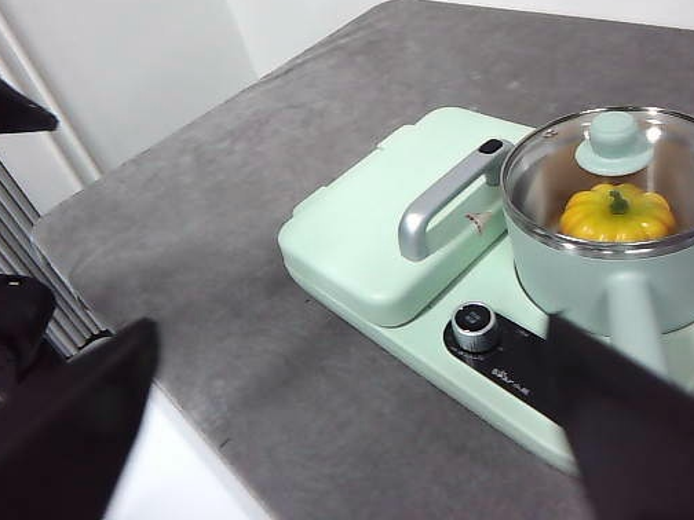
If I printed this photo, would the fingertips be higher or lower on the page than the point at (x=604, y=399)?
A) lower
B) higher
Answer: B
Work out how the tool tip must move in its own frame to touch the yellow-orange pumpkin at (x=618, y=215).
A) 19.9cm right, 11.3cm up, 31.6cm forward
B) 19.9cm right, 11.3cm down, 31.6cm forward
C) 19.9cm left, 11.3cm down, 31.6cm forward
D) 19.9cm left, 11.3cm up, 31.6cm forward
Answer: B
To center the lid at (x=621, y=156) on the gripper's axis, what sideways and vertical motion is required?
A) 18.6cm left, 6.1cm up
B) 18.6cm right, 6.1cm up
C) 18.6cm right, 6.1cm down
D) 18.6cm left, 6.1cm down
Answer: C
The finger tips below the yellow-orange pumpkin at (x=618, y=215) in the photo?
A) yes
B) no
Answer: A
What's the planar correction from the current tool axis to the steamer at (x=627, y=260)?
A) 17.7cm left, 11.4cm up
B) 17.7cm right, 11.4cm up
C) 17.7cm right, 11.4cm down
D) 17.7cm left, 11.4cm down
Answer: C
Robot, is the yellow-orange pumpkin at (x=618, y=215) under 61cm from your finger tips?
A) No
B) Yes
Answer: B
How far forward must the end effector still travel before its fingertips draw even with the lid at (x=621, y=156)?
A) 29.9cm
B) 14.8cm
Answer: A
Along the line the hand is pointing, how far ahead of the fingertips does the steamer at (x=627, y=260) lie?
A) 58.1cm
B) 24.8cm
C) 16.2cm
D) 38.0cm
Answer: B
